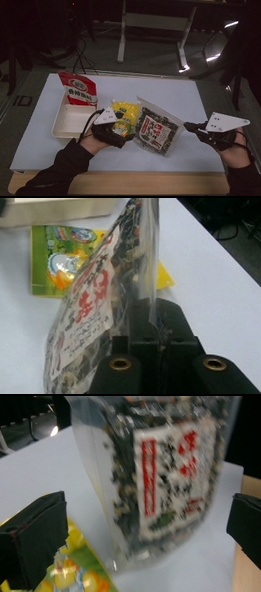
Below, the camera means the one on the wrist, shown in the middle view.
<question>i need the depth for point <213, 252></question>
<answer>53.9 centimeters</answer>
<question>Tell me: the tray located at <55, 202> or point <245, 390>, which is nearer the camera?</question>
<answer>Point <245, 390></answer>
<question>Depth estimate for the yellow packet located at <62, 257>, please.</question>
<answer>37.8 centimeters</answer>
<question>How far does the camera sit from point <15, 260>?</question>
<answer>37.7 centimeters</answer>
<question>Depth check: which is nearer the camera, point <202, 277> or point <260, 385>?</question>
<answer>Point <260, 385></answer>
<question>I'd like the distance from the camera to point <152, 332>.</question>
<answer>8.7 centimeters</answer>
<question>Quick one: depth of point <25, 202>?</question>
<answer>38.1 centimeters</answer>
